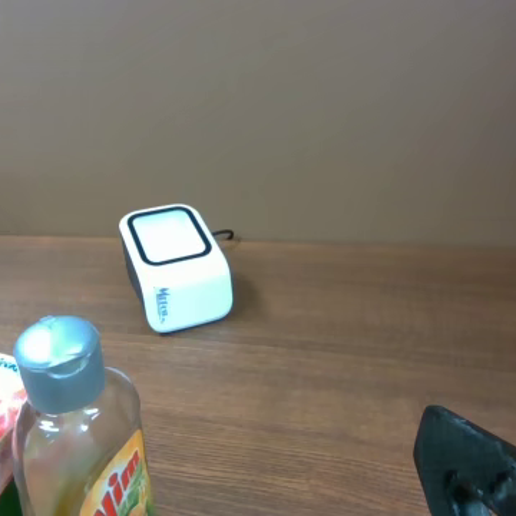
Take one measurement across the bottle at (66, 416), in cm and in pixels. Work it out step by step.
True size ≈ 4.9 cm
Opposite edges: (19, 416), (139, 416)
Size in the image = 139 - 19 = 120 px
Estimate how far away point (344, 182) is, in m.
0.578
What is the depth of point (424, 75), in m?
0.505
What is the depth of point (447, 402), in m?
0.349
